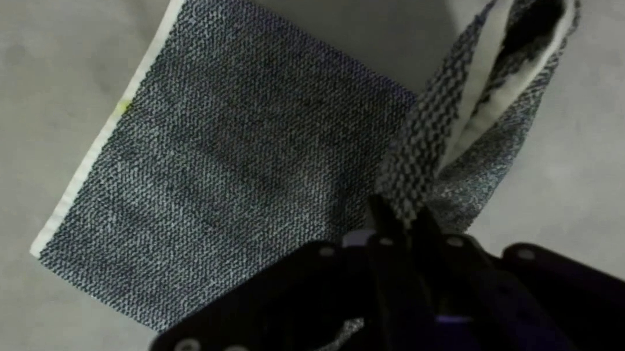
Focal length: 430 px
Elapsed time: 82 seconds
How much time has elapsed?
82 seconds have elapsed.
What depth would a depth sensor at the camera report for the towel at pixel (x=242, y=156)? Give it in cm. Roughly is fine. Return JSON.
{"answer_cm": 30}
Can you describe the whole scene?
A dark grey, speckled woven cloth with off-white edging lies on a plain light grey surface. Part of it is spread flat on the left, while the right part is folded and bunched up at the tips of a black gripper. The gripper comes in from the bottom of the view.
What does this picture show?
A black gripper is holding a bunched-up part of a dark grey woven cloth with pale edging over a light grey surface.
